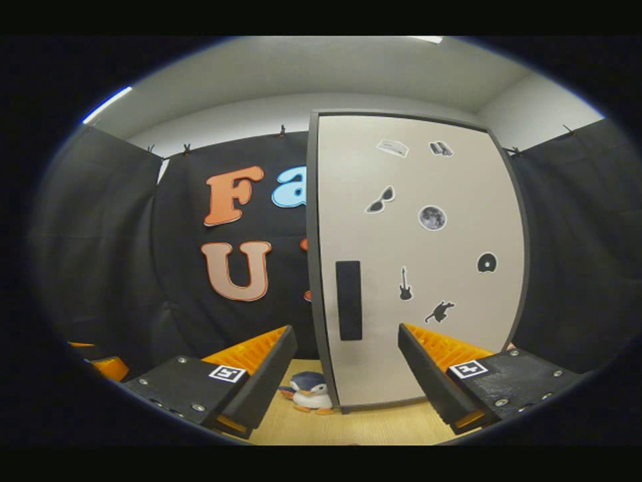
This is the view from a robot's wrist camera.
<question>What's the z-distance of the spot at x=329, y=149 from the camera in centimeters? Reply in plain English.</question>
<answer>From the viewpoint of this photo, the spot at x=329, y=149 is 32.2 centimetres away.</answer>
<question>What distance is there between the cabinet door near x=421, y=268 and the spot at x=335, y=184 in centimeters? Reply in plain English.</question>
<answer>The spot at x=335, y=184 lies at a distance from the cabinet door near x=421, y=268 of about 19.5 centimetres.</answer>
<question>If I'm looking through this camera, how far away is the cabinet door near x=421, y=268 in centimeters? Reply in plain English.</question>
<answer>The range from the camera to the cabinet door near x=421, y=268 is 29.2 centimetres.</answer>
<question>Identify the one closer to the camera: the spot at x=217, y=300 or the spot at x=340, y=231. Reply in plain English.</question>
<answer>For the spot at x=217, y=300 versus the spot at x=340, y=231, closer to the camera is the spot at x=340, y=231.</answer>
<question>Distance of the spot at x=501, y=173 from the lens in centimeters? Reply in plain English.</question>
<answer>Along the camera's viewing axis, the spot at x=501, y=173 is 28.6 centimetres out.</answer>
